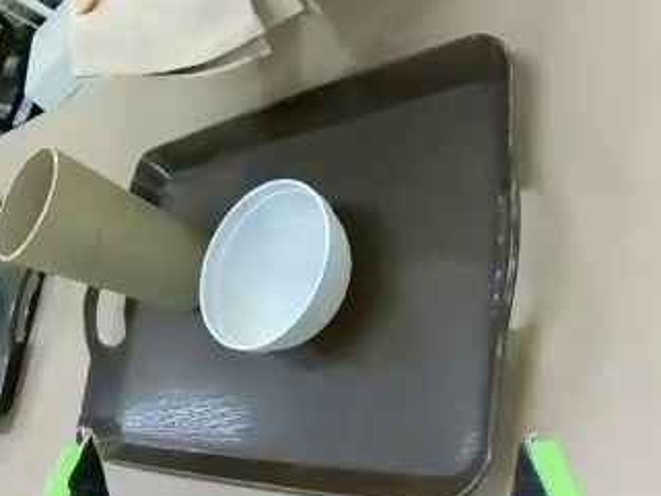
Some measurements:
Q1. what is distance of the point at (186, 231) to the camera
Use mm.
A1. 566 millimeters

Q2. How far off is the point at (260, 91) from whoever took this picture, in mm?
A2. 637 millimeters

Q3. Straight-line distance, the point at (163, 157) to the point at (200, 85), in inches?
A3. 3.5 inches

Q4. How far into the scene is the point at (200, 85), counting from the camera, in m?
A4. 0.709 meters

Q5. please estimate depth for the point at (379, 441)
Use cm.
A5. 43.3 centimeters

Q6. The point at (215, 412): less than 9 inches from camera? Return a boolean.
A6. false

